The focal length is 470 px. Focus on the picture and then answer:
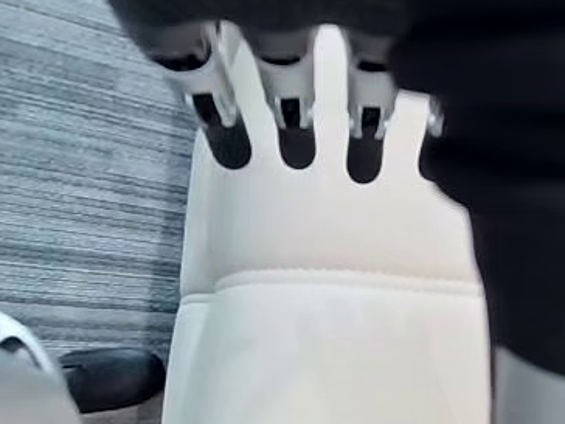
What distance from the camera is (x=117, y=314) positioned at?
58.2cm

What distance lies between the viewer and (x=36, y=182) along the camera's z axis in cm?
59.0

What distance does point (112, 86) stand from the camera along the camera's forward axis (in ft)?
2.118

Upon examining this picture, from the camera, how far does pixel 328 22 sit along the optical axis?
0.229ft

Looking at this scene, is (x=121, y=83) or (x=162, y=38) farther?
(x=121, y=83)

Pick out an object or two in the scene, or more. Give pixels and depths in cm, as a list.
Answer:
- sofa seat (323, 420): 23.2 cm

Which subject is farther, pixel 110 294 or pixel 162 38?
pixel 110 294

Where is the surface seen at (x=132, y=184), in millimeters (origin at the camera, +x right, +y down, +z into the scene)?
(-185, -32, 623)

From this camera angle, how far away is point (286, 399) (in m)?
0.239

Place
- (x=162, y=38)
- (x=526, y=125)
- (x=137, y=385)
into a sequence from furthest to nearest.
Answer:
(x=137, y=385) > (x=162, y=38) > (x=526, y=125)

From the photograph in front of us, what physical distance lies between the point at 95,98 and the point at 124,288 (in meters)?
0.238

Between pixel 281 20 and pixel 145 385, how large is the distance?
562 millimetres

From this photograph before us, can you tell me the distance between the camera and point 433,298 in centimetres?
26.1

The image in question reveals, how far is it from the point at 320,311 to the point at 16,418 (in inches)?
6.53

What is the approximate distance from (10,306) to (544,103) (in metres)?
0.614

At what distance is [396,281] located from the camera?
0.258m

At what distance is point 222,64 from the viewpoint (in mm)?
129

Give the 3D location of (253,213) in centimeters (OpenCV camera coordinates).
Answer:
(-1.7, 0.2, 28.3)
